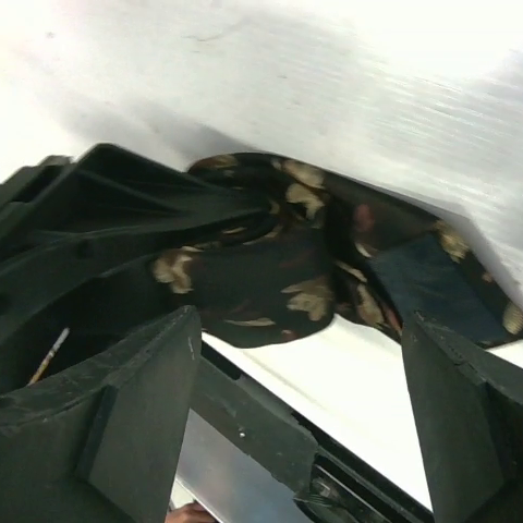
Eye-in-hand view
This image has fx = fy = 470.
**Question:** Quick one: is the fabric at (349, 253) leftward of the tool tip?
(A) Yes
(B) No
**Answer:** B

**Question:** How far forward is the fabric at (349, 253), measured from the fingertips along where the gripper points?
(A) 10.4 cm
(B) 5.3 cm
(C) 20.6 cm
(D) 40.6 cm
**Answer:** B

